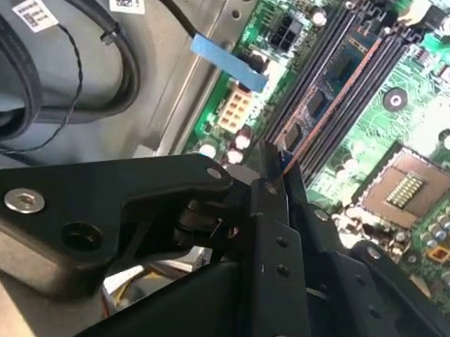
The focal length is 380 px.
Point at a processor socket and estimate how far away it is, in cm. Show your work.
Position in the image: (401, 190)
Edge pixels: (389, 220), (425, 159)
Apparent span = √((425 - 389)² + (220 - 159)²) = 71 px
True span ≈ 4.0 cm
Distance = focal length × true span / apparent span = 380 × 4.0 / 71 = 21.4 cm
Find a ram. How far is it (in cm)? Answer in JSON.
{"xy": [318, 103], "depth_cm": 18.1}
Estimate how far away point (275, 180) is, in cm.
12.9
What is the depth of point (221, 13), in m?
0.176
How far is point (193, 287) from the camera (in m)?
0.077
